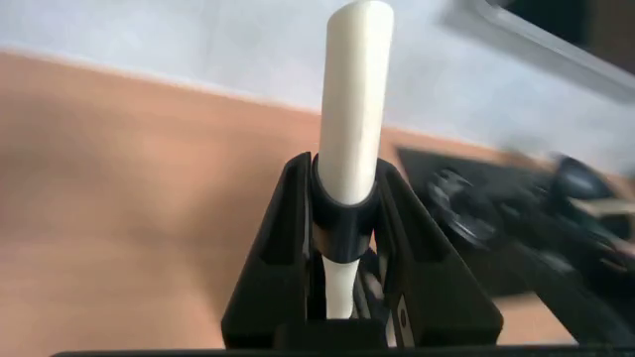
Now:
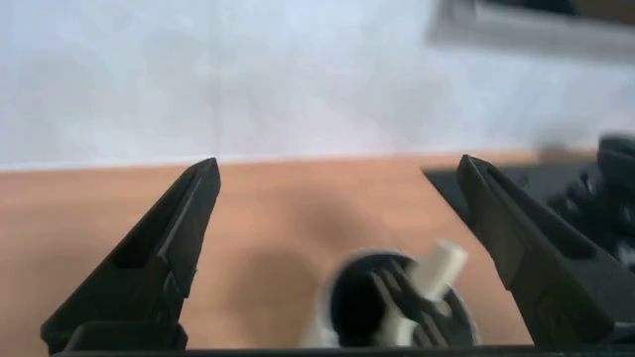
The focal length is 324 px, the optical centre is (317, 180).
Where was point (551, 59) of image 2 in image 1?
[544, 77]
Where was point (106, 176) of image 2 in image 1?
[73, 71]
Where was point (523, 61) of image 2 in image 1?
[519, 72]
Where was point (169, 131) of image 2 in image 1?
[151, 41]
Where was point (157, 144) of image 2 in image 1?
[135, 51]
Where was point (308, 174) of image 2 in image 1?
[285, 123]
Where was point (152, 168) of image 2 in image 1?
[125, 75]
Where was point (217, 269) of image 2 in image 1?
[177, 199]
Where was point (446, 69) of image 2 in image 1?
[448, 57]
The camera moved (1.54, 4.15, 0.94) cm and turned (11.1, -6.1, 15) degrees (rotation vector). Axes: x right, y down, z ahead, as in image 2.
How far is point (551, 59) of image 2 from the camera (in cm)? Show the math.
Same point in image 1: (544, 77)
Lens distortion: small
Corrected for the turn = (544, 77) rotated by (-11.1, 6.1, -15) degrees = (555, 77)
Disparity in y = 77 − 59 = 18 px
Pixels from centre = 77 − 180 = -103 px
Depth = (focal length × move down − pixels from centre × move ahead) / disparity = (324 × 4.15 − (-103) × 0.94) / 18 = (1344.6 − (-96.82)) / 18 = 1441.42 / 18 = 80.1 cm
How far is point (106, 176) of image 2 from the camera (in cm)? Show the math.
Same point in image 1: (73, 71)
Lens distortion: small
Corrected for the turn = (73, 71) rotated by (-11.1, 6.1, -15) degrees = (118, 197)
Disparity in y = 197 − 176 = 21 px
Pixels from centre = 197 − 180 = 17 px
Depth = (focal length × move down − pixels from centre × move ahead) / disparity = (324 × 4.15 − 17 × 0.94) / 21 = (1344.6 − 15.98) / 21 = 1328.62 / 21 = 63.3 cm
